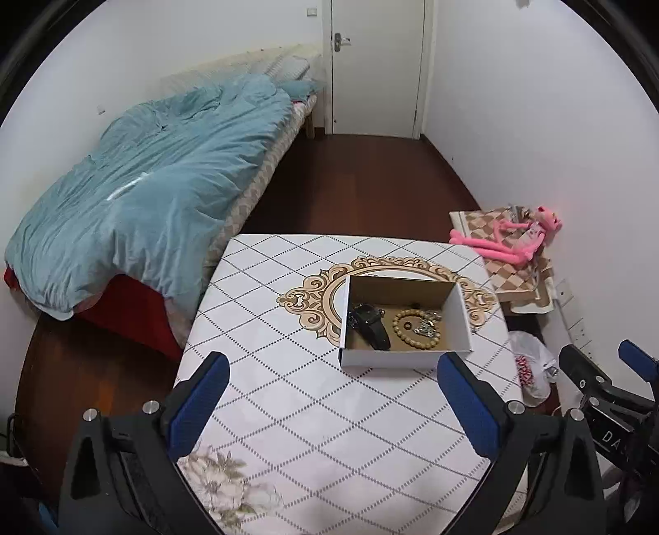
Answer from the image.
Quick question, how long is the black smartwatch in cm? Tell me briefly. Physically, the black smartwatch is about 7.2 centimetres in length.
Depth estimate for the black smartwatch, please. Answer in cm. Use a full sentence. The estimated depth of the black smartwatch from the camera is 35.5 centimetres.
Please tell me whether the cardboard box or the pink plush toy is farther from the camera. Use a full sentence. Of the cardboard box and the pink plush toy, the more remote from the camera is the pink plush toy.
